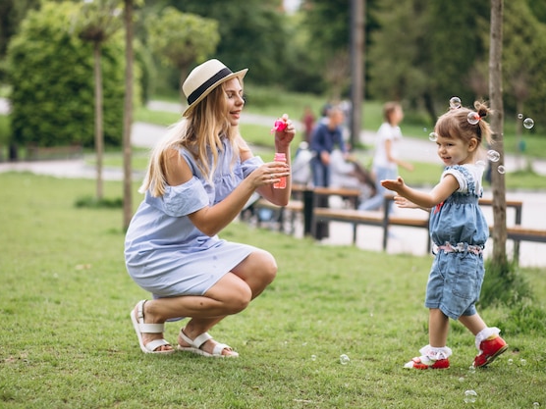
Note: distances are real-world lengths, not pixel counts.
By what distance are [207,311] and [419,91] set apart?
31.4 metres

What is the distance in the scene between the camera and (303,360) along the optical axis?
456 centimetres

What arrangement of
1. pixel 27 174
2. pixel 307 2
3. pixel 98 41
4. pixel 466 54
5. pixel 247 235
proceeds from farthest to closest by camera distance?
pixel 307 2 > pixel 466 54 > pixel 27 174 > pixel 98 41 > pixel 247 235

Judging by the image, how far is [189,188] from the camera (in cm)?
413

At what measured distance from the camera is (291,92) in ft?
185

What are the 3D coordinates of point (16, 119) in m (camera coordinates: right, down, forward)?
(-9.21, -3.06, 26.39)

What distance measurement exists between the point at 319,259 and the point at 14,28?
82.6 feet

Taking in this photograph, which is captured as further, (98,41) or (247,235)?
(98,41)

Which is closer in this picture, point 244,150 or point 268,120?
point 244,150

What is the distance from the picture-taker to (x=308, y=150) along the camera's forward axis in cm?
1411

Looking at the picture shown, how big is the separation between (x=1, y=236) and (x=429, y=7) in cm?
2989

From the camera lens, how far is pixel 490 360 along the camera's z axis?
14.5 feet

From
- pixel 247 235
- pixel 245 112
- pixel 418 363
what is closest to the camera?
pixel 418 363

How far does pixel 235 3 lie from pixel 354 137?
2354cm

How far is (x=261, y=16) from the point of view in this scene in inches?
1864

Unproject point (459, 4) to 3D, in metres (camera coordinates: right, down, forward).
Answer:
(8.38, -9.02, 33.38)

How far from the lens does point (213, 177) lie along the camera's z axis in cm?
438

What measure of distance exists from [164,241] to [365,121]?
112 feet

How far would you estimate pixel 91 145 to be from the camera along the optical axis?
27515mm

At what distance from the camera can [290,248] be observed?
29.8 ft

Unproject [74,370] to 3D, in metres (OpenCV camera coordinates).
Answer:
(-1.12, 0.93, 4.14)

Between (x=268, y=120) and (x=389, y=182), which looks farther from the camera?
(x=268, y=120)

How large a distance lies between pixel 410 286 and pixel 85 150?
21495 mm
